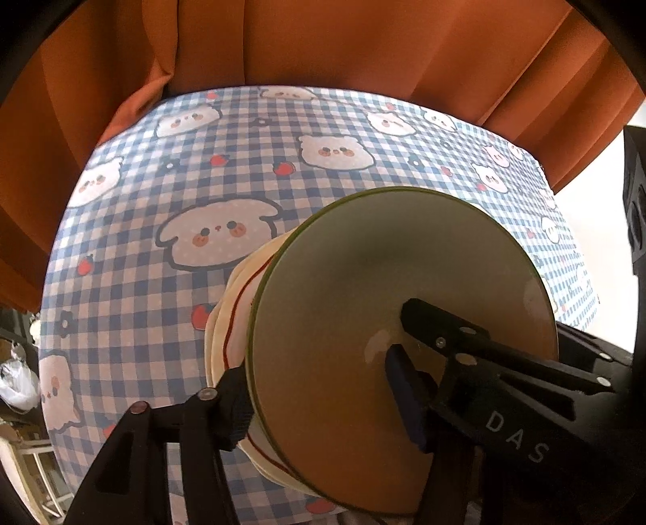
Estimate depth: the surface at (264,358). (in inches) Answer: It's roughly 2.9 in from the lens.
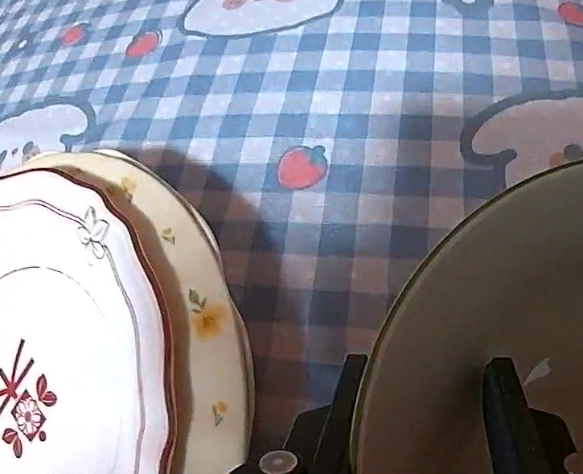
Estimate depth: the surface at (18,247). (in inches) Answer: It's roughly 7.6 in from the lens.
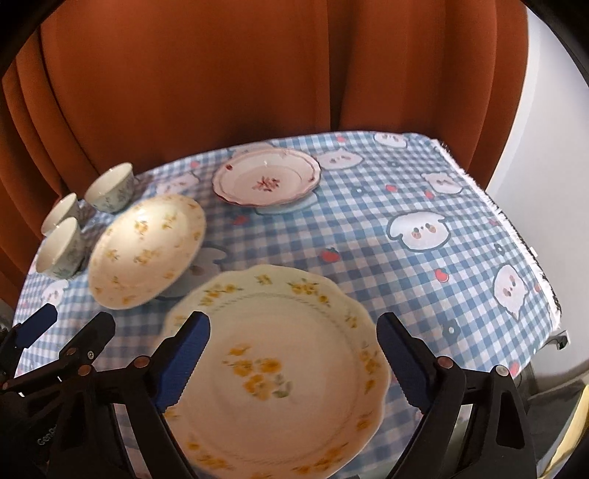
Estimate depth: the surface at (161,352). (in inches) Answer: It's roughly 2.9 in from the lens.
